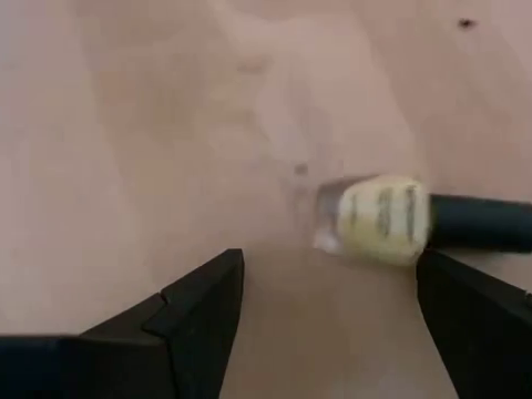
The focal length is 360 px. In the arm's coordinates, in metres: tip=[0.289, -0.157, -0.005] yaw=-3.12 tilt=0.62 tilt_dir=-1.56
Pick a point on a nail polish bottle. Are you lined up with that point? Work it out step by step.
Nail polish bottle: at (429, 223)
Where the gripper would land, going straight down: (327, 262)
Error right in the image ≈ 0.027 m
Error up in the image ≈ 0.010 m
Image right, in the arm's axes = (cos(yaw), sin(yaw)) = (cos(-3.12), sin(-3.12)) = (-1.000, -0.022)
Image up, in the arm's axes = (-sin(yaw), cos(yaw)) = (0.022, -1.000)
Move = error right × image right + error up × image up = 0.027 × (-1.000, -0.022) + 0.010 × (0.022, -1.000) = (-0.027, -0.011) m
Target = tip + move = (0.289, -0.157) + (-0.027, -0.011) = (0.262, -0.168) m
Distance to move = √((-0.027)² + (-0.011)²) = 0.029 m
Lined up (within 0.02 m)? 0.029 ≥ 0.02, so no
